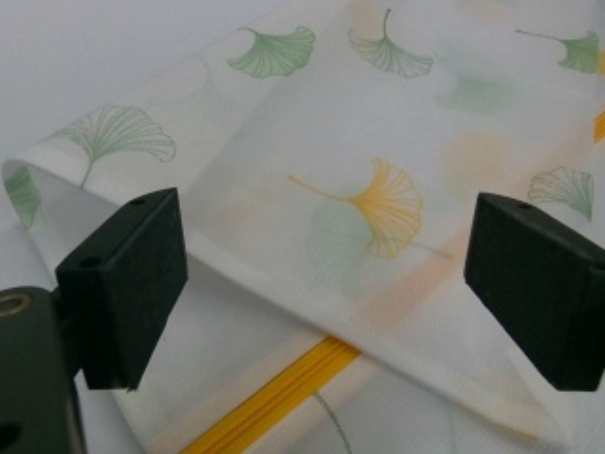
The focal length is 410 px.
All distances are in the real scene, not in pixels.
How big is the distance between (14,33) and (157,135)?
7.39 inches

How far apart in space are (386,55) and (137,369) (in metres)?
0.253

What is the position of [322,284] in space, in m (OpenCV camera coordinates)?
(0.008, 0.023, 0.167)

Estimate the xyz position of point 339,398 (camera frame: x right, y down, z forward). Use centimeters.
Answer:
(1.3, 6.0, 14.3)

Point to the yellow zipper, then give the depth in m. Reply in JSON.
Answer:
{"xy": [275, 401], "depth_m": 0.141}

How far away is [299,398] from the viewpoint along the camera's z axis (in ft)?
0.467

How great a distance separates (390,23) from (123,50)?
186mm

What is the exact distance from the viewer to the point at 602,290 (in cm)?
7.2

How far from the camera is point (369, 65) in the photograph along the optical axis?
26.2 cm

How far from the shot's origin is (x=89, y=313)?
72mm

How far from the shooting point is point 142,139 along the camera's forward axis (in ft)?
0.568

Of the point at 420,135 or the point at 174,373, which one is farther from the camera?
the point at 420,135

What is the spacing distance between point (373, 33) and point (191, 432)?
10.58 inches

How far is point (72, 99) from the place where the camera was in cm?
23.5

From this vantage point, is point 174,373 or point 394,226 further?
point 394,226

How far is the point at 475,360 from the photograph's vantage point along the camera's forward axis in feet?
0.500

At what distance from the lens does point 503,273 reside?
9.2cm

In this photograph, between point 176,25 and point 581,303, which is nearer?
point 581,303
